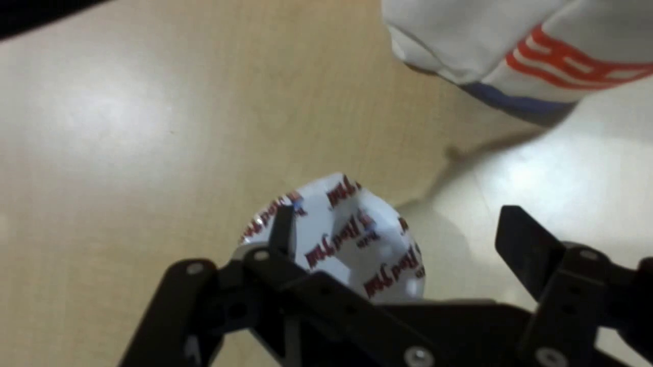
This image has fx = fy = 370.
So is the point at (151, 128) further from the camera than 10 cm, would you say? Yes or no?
Yes

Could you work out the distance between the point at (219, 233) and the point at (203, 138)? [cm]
7.1

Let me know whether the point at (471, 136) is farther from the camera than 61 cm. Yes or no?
No

